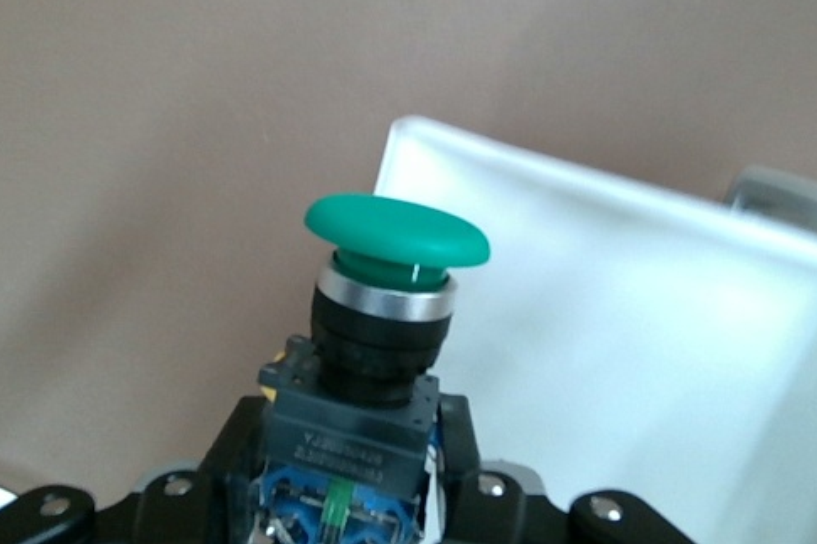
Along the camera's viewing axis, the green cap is five inches out.
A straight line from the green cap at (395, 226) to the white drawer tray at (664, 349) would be eight inches long.
